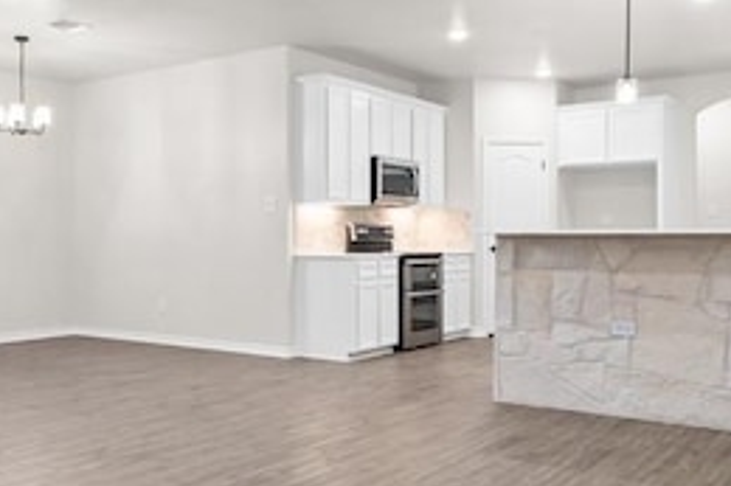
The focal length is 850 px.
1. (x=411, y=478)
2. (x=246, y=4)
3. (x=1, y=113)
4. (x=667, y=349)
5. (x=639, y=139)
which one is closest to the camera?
(x=411, y=478)

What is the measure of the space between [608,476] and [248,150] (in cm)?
471

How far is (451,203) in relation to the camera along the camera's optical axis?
9.24 meters

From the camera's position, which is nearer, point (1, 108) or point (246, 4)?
point (246, 4)

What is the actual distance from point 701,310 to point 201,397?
309 cm

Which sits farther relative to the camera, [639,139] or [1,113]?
[639,139]

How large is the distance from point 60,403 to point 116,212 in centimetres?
370

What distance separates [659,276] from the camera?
5089 millimetres

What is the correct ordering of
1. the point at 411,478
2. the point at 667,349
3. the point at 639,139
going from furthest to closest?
the point at 639,139 → the point at 667,349 → the point at 411,478

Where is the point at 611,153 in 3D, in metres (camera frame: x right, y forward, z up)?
(2.60, 9.42, 0.98)

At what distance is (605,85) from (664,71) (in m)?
0.80

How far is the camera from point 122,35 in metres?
6.95

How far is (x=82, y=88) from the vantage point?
29.7 ft

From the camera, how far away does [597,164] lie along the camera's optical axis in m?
9.53

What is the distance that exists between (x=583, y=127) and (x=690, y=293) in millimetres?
4818

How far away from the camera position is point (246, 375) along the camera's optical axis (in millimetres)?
6545

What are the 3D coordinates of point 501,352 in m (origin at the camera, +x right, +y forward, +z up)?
(0.85, 5.61, -0.70)

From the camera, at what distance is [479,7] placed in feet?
20.8

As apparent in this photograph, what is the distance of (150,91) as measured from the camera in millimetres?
8455

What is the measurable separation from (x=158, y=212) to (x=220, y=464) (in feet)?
15.8

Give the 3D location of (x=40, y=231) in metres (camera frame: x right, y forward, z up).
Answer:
(-3.51, 8.82, 0.13)

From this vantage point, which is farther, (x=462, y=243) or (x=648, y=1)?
(x=462, y=243)

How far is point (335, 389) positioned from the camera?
602cm
